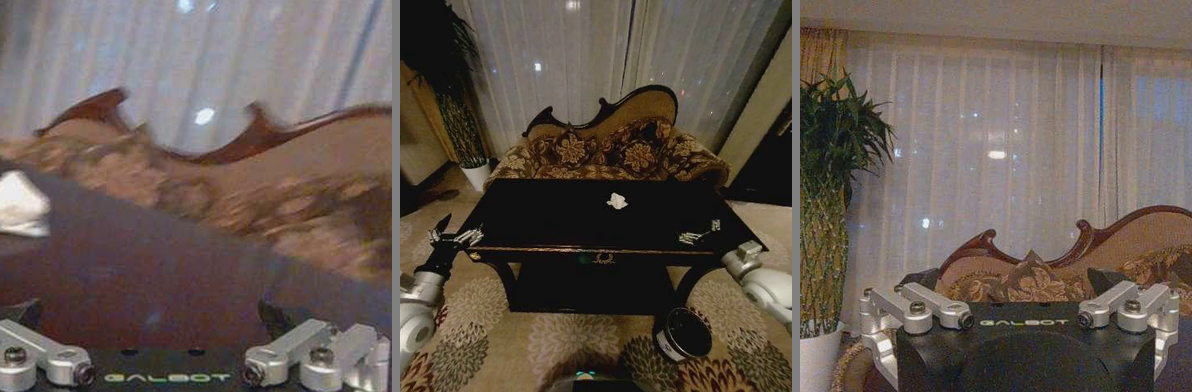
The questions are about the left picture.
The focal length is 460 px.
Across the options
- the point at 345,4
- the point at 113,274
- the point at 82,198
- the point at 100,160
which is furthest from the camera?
the point at 345,4

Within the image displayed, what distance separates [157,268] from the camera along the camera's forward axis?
1.337 feet

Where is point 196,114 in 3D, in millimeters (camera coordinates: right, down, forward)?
(-6, -436, 2465)

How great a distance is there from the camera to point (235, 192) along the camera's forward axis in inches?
64.05

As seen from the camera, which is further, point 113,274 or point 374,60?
point 374,60

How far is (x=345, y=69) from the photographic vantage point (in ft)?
7.472

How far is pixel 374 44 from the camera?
2.243 meters

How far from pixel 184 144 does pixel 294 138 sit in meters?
0.846

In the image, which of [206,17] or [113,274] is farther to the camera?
[206,17]

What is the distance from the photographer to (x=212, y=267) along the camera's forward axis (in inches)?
17.71

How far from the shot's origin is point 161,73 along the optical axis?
8.095 feet

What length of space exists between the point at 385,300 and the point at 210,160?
4.519ft

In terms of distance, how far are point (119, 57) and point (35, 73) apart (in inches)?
20.87

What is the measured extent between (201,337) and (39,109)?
2.583 m

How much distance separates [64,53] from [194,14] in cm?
77.0

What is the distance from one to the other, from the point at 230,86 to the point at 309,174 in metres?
0.943

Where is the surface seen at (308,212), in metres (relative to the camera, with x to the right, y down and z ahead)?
(0.351, 0.052, 1.521)

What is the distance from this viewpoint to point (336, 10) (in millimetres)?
2240

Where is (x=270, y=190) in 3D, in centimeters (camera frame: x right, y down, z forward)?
(24.6, -2.0, 159.2)

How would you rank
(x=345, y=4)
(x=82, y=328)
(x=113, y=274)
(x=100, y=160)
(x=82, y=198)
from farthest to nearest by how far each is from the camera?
(x=345, y=4)
(x=100, y=160)
(x=82, y=198)
(x=113, y=274)
(x=82, y=328)

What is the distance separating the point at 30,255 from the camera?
35.8cm

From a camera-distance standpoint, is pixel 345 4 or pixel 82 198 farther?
pixel 345 4

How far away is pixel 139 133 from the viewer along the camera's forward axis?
1.636 meters
